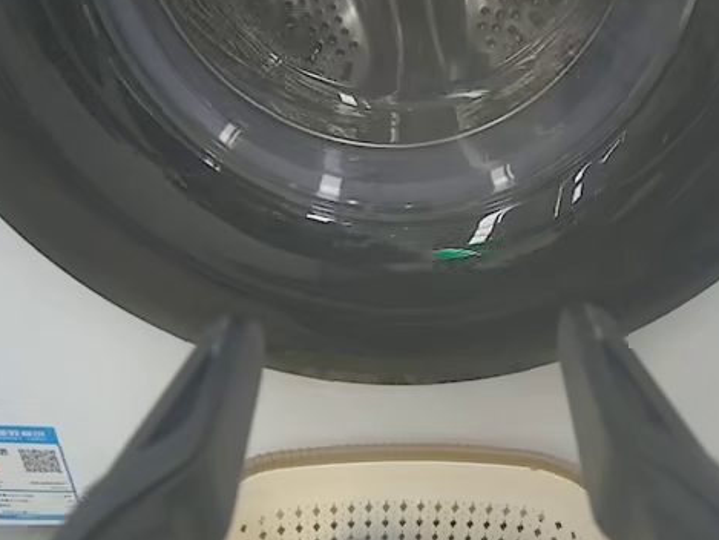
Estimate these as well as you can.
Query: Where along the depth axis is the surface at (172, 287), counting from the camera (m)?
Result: Around 0.420 metres.
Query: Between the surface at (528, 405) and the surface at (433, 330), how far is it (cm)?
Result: My estimate is 13.4 centimetres.
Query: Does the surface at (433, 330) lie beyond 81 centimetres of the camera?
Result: no
